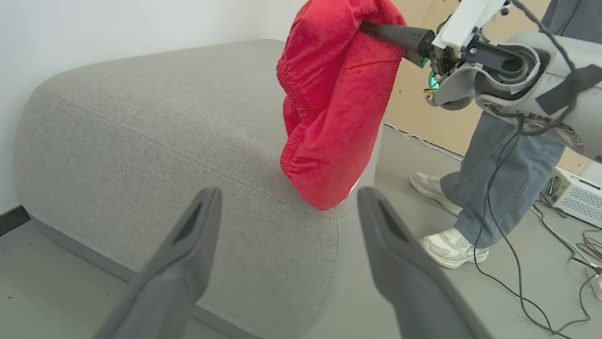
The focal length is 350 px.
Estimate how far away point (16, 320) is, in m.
0.512
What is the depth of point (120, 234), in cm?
50.0
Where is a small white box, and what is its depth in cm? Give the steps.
Pixel: (587, 203)
Endpoints: (579, 219), (594, 184)
Apparent size = √((594 - 579)² + (219 - 184)²) = 38 px
Real size ≈ 18.4 cm
Depth = focal length × real size / apparent size = 350 × 18.4 / 38 = 169.5 cm
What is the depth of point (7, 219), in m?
0.626
